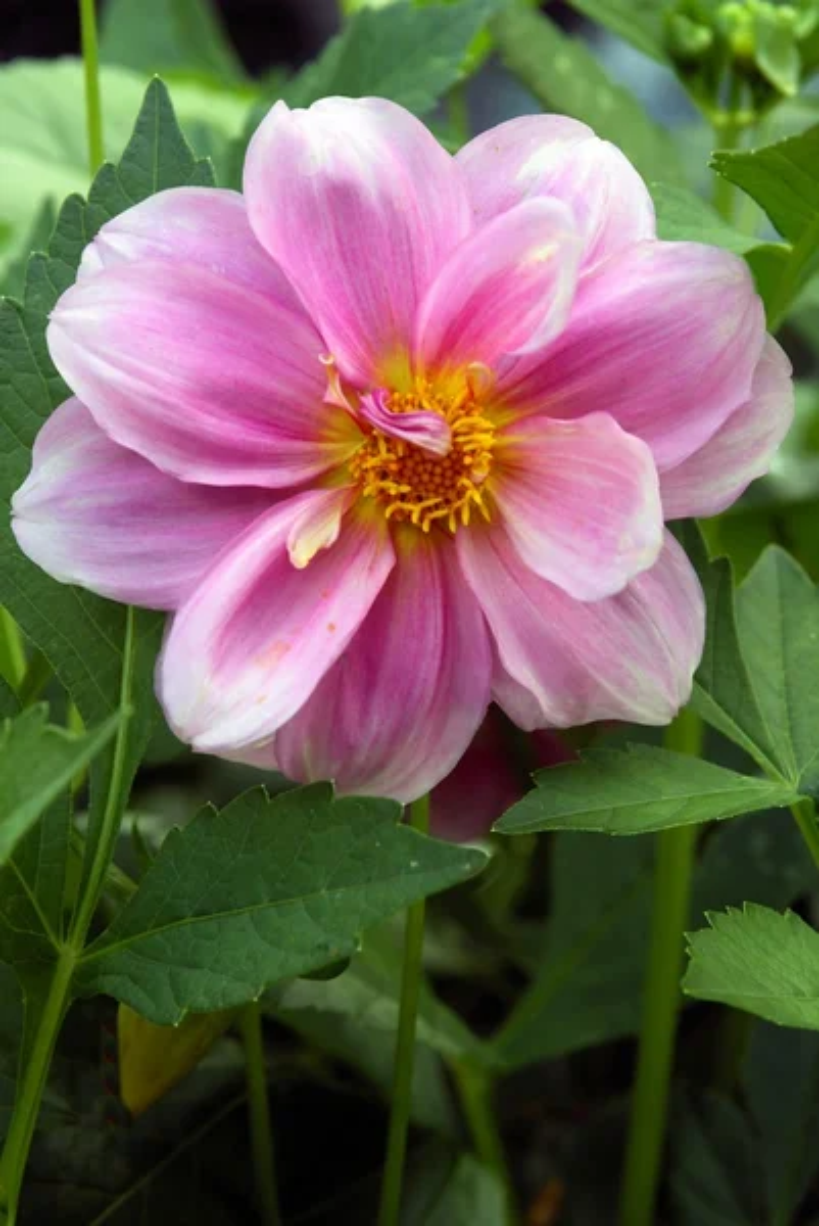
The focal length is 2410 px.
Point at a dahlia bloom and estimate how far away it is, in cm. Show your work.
Pixel: (401, 442)
Endpoints: (15, 509), (787, 374)
Apparent span = √((787 - 15)² + (509 - 374)²) = 784 px
True span ≈ 10.2 cm
Depth = focal length · true span / apparent span = 2410 · 10.2 / 784 = 31.4 cm
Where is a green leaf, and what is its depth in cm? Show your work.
Pixel: (262, 900)
Endpoints: (78, 977), (483, 855)
Apparent span = √((483 - 78)² + (977 - 855)²) = 423 px
True span ≈ 5.3 cm
Depth = focal length · true span / apparent span = 2410 · 5.3 / 423 = 30.2 cm
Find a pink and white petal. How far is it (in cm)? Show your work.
Pixel: (199, 374)
Endpoints: (60, 301), (350, 452)
Apparent span = √((350 - 60)² + (452 - 301)²) = 327 px
True span ≈ 4.2 cm
Depth = focal length · true span / apparent span = 2410 · 4.2 / 327 = 31.0 cm
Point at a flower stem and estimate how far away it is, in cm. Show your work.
Pixel: (485, 1126)
Endpoints: (464, 1063), (513, 1224)
Apparent span = √((513 - 464)² + (1224 - 1063)²) = 168 px
True span ≈ 2.8 cm
Depth = focal length · true span / apparent span = 2410 · 2.8 / 168 = 40.2 cm
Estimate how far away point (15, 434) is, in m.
0.326
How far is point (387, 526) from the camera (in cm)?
32.4
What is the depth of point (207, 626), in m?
0.304
